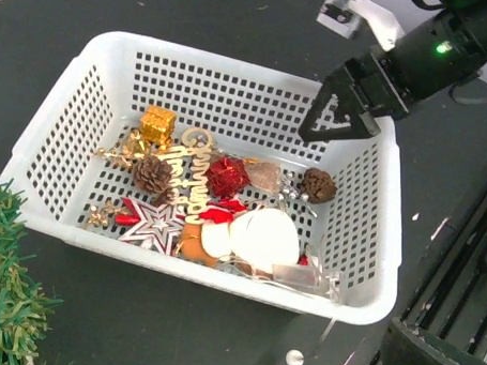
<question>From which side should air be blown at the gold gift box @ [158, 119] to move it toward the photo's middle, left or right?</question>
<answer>Left.</answer>
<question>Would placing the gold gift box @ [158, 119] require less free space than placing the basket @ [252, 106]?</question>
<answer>Yes.</answer>
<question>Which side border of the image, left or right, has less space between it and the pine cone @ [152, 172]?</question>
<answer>Left.</answer>
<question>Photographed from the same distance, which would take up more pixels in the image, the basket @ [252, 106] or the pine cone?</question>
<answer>The basket.</answer>
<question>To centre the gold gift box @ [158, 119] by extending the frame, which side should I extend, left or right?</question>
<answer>Left.</answer>
